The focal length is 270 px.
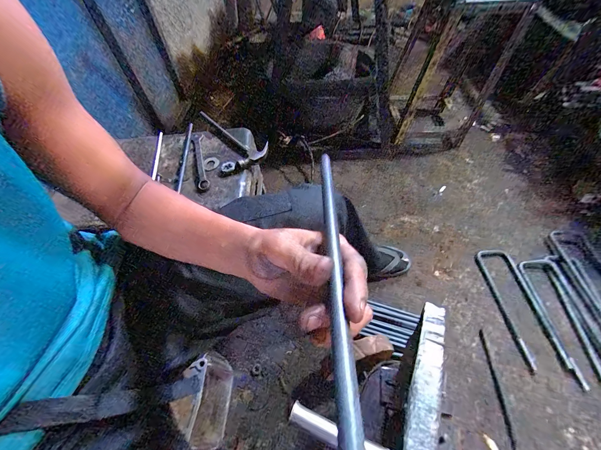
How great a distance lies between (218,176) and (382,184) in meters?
0.737

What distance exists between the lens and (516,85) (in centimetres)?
114.8

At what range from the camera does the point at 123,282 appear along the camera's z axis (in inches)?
13.25

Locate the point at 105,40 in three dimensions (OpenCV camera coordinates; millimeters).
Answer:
(-697, -662, 953)

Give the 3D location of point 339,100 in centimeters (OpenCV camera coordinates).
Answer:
(17.2, -55.7, 118.6)

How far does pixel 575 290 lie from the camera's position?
810 mm

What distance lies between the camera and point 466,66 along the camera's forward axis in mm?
1174

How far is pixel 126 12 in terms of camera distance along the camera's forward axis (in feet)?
3.509

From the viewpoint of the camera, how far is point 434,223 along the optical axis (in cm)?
101.0

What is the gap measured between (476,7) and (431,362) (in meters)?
1.061

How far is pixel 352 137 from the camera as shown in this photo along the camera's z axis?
1.294 m

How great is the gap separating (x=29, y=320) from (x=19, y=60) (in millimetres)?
203

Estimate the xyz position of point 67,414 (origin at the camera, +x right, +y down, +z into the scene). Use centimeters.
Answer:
(-23.2, 18.9, 26.5)

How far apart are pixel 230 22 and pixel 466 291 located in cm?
199.4

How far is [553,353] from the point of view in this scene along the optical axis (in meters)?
0.730

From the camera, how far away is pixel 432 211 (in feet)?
3.413

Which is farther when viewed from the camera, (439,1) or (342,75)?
(342,75)

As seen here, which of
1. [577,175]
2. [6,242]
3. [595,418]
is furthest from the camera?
[577,175]

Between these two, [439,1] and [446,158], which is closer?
[439,1]

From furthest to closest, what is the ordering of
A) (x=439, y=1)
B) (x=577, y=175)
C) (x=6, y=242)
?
(x=577, y=175)
(x=439, y=1)
(x=6, y=242)

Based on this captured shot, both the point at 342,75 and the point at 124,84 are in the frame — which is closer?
the point at 124,84

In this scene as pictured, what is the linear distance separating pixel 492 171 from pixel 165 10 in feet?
5.742

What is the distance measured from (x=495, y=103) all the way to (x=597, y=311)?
0.934m
